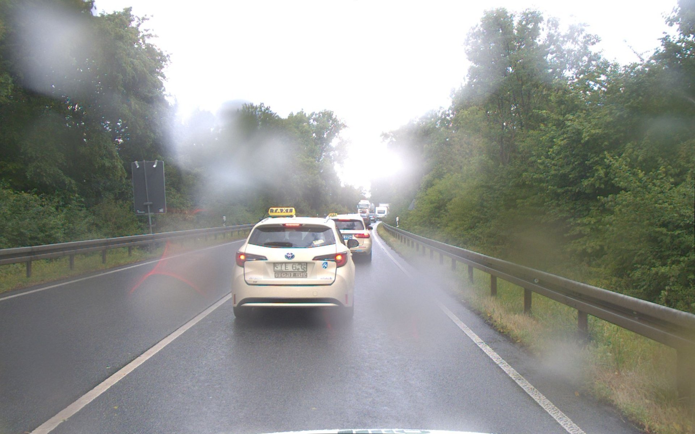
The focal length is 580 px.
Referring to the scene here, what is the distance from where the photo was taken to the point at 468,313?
911 cm

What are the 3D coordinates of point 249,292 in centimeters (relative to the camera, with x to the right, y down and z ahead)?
(-134, 98, 759)

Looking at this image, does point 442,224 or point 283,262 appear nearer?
point 283,262

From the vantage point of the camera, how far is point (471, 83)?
2243cm

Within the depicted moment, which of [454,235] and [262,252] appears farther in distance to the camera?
[454,235]

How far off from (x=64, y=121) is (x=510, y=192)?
19045mm

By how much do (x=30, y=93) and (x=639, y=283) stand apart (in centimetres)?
2000

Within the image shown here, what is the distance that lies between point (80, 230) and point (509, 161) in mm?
18006

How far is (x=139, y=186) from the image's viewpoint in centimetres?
2320

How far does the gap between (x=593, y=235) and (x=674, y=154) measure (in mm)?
2979

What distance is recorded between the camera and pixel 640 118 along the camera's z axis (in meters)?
14.0

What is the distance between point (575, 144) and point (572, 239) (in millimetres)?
2756

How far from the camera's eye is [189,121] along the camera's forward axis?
45.3 m

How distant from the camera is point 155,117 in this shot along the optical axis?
25118 mm

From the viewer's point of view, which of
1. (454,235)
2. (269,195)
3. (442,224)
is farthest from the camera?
(269,195)

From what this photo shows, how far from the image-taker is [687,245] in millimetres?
10131

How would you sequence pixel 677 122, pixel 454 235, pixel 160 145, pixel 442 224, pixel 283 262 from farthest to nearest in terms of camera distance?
pixel 442 224
pixel 160 145
pixel 454 235
pixel 677 122
pixel 283 262

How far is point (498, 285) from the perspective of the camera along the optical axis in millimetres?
11953

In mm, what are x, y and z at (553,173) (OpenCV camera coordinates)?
(5623, -1081, 16425)

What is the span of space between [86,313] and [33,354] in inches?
109

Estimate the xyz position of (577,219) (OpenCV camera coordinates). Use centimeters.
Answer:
(617, 16, 1608)

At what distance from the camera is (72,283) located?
499 inches

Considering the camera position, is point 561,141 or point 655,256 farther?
point 561,141
